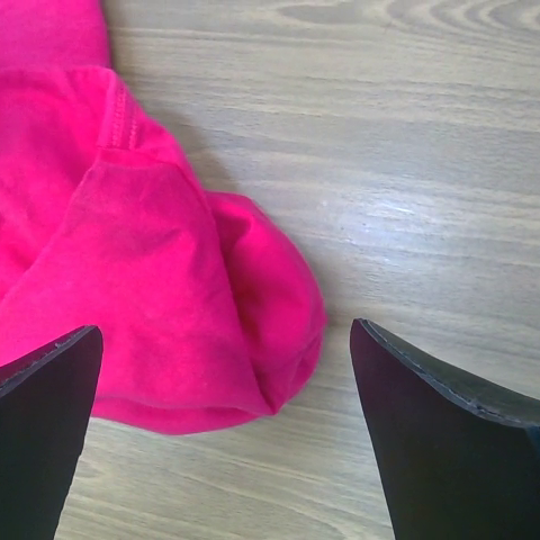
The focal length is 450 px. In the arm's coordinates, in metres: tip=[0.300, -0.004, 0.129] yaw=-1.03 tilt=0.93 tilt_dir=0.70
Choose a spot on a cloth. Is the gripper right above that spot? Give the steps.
Cloth: at (43, 210)
Going straight down, the gripper lands at: (256, 318)
Error right in the picture ≈ -0.098 m
Error up in the picture ≈ 0.052 m
Picture right, in the arm's axes = (cos(yaw), sin(yaw)) = (cos(-1.03), sin(-1.03)) = (0.515, -0.857)
Picture up, in the arm's axes = (-sin(yaw), cos(yaw)) = (0.857, 0.515)
Move = error right · picture right + error up · picture up = -0.098 · (0.515, -0.857) + 0.052 · (0.857, 0.515) = (-0.006, 0.111) m
New position = tip + move = (0.300, -0.004) + (-0.006, 0.111) = (0.294, 0.107) m
Length of the move = √((-0.006)² + 0.111²) = 0.111 m
Lined up (within 0.02 m)? 0.111 ≥ 0.02, so no
